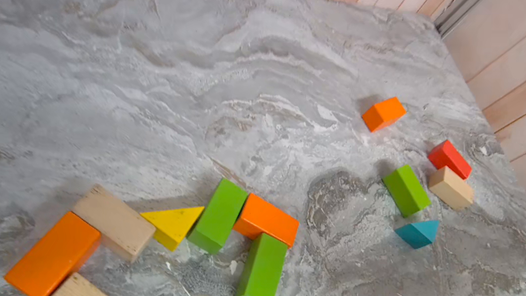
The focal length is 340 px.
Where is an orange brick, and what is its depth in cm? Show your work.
Location: (267, 220)
Edge pixels: (241, 211), (295, 237)
Size in pixels = sqrt((295 - 241)^2 + (237 - 211)^2) = 60 px
Actual size ≈ 5.8 cm
Distance from the camera = focal length * actual size / size in pixels = 340 * 5.8 / 60 = 32.9 cm
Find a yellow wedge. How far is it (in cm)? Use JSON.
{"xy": [172, 225], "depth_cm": 28.7}
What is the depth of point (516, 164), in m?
0.70
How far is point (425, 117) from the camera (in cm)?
56.2
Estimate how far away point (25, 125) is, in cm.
29.1
